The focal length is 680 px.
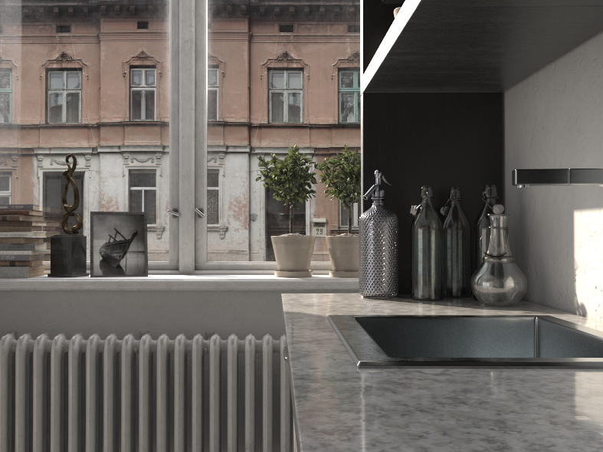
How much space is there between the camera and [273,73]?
112 inches

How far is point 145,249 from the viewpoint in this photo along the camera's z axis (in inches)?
106

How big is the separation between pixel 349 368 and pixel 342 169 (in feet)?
6.16

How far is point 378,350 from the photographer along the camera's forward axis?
100 cm

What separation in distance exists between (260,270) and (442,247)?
1144 millimetres

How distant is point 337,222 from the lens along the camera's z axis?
9.36 ft

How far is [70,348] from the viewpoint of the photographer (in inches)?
94.3

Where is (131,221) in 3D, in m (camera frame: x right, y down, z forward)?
(-0.68, -0.02, 2.69)

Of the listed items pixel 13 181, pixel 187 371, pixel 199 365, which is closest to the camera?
pixel 199 365

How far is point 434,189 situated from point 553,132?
1.35 ft

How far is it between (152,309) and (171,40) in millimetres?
1123

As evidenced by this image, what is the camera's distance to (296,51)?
2.85m

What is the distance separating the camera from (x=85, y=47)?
2.82 m

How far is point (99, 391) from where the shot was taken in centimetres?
249

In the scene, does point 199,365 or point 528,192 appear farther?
point 199,365

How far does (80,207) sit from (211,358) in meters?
0.91

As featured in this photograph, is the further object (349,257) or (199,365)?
(349,257)

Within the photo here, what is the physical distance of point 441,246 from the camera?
1.80 meters

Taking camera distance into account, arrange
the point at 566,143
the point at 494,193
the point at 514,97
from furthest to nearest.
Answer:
the point at 514,97 → the point at 494,193 → the point at 566,143

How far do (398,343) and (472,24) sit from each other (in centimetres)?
65

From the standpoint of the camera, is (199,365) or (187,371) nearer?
(199,365)

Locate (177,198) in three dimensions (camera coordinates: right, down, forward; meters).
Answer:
(-0.52, -0.11, 2.81)

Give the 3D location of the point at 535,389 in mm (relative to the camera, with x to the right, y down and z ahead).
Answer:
(267, 187, 791)
